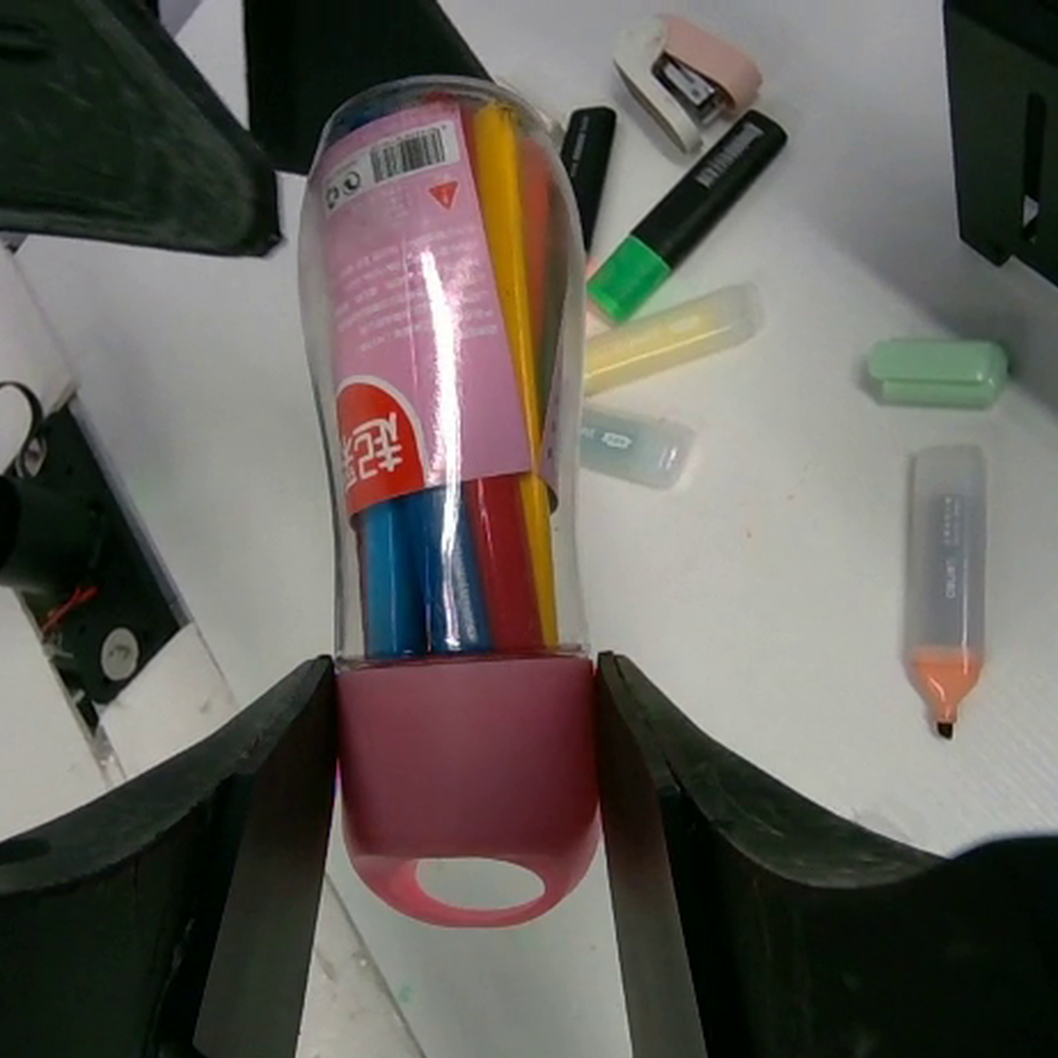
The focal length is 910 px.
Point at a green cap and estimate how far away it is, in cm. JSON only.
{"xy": [630, 273], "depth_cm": 39.2}
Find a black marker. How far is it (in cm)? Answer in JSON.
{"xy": [749, 147], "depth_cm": 37.7}
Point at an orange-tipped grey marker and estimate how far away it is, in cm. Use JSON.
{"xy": [946, 502], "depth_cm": 31.7}
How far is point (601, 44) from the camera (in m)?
0.440
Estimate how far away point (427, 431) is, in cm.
13.5
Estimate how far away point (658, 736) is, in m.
0.104
